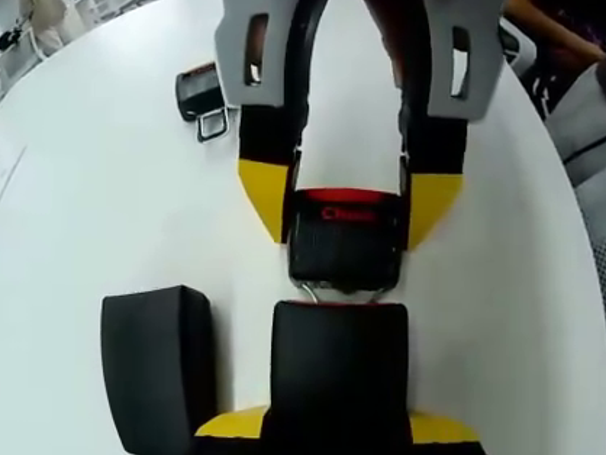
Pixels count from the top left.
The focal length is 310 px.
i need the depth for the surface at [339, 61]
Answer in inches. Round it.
The camera is 9 in from the surface at [339, 61].
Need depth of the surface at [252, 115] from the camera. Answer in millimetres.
Roughly 117 mm.
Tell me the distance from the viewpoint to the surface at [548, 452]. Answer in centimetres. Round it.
Maybe 9 cm.
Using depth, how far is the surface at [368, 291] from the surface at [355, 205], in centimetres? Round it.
About 4 cm apart.
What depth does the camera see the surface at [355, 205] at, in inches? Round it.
It's about 5 in away.
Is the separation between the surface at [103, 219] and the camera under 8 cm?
nope
